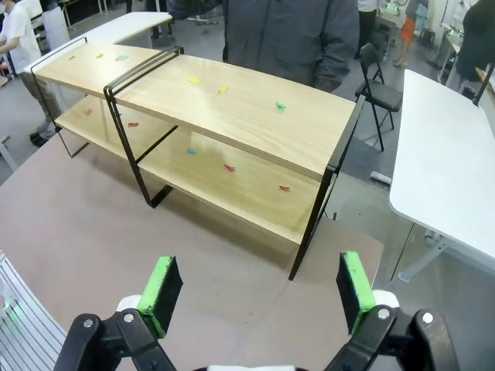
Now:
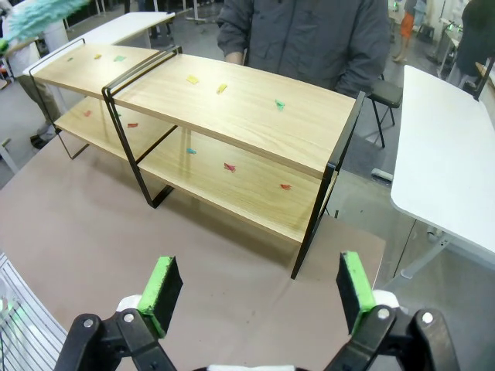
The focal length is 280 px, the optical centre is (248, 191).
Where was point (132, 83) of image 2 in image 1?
[134, 82]
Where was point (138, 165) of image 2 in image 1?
[138, 164]
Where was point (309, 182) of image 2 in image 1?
[308, 184]
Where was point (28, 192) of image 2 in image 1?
[27, 189]
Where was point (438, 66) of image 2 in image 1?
[439, 71]
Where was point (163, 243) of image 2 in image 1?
[162, 244]
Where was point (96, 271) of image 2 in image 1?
[94, 270]
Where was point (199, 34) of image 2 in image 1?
[200, 35]
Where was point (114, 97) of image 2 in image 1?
[115, 96]
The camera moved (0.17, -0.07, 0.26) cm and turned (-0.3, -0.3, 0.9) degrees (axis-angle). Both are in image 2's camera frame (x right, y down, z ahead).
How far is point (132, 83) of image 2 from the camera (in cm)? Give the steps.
Match in image 1: (134, 82)
Lens distortion: too large to triangulate
Depth ≈ 48.0 cm
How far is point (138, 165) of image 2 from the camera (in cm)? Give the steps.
Match in image 1: (138, 164)
Lens distortion: too large to triangulate
Depth ≈ 60.1 cm
